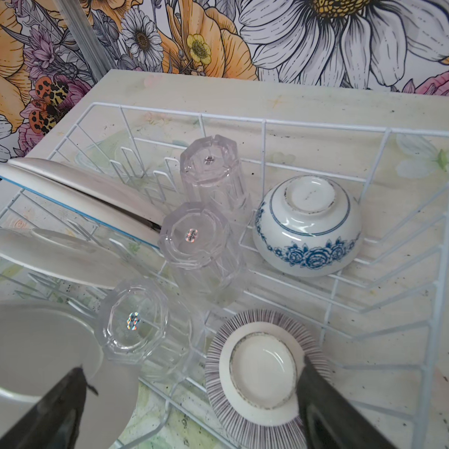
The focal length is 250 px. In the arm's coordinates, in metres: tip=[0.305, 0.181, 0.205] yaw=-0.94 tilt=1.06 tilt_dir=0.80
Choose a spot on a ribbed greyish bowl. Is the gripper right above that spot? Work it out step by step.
Ribbed greyish bowl: pixel (262, 373)
Where the gripper would land: (233, 394)
Gap right in the image ≈ 0.023 m
Gap up in the image ≈ 0.011 m
Image right, in the arm's axes = (cos(yaw), sin(yaw)) = (cos(-0.94), sin(-0.94)) = (0.590, -0.808)
Image up, in the arm's axes = (-sin(yaw), cos(yaw)) = (0.808, 0.590)
Move = gap right · image right + gap up · image up = 0.023 · (0.590, -0.808) + 0.011 · (0.808, 0.590) = (0.022, -0.012) m
Goal = tip + move = (0.305, 0.181) + (0.022, -0.012) = (0.327, 0.169) m
Length of the move = √(0.022² + (-0.012)²) = 0.025 m
Lined up (within 0.02 m)? 0.025 ≥ 0.02, so no
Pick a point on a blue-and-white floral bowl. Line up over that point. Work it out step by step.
Blue-and-white floral bowl: pixel (307, 229)
Where the gripper would land: (233, 394)
Gap right in the image ≈ 0.083 m
Gap up in the image ≈ 0.127 m
Image right, in the arm's axes = (cos(yaw), sin(yaw)) = (cos(-0.94), sin(-0.94)) = (0.590, -0.808)
Image up, in the arm's axes = (-sin(yaw), cos(yaw)) = (0.808, 0.590)
Move = gap right · image right + gap up · image up = 0.083 · (0.590, -0.808) + 0.127 · (0.808, 0.590) = (0.152, 0.008) m
Goal = tip + move = (0.305, 0.181) + (0.152, 0.008) = (0.457, 0.189) m
Length of the move = √(0.152² + 0.008²) = 0.152 m
Lined up before moving (within 0.02 m)? 0.152 ≥ 0.02, so no
